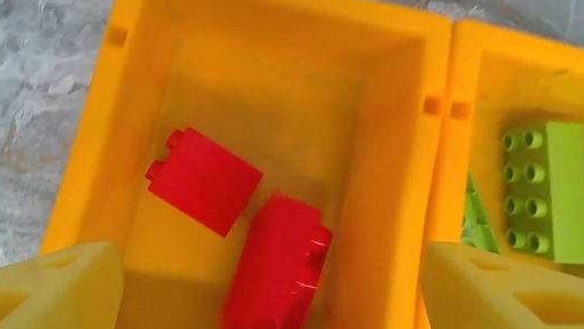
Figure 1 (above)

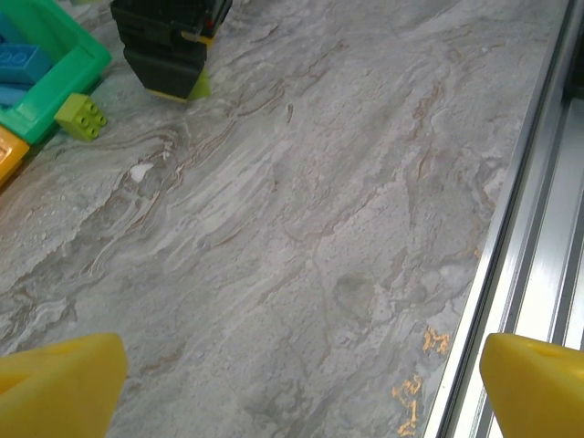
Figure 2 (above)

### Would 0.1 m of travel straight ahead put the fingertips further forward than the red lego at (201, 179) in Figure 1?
yes

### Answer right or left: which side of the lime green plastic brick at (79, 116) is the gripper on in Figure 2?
right

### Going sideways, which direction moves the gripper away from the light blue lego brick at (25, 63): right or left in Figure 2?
right

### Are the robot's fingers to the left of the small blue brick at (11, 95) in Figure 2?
no

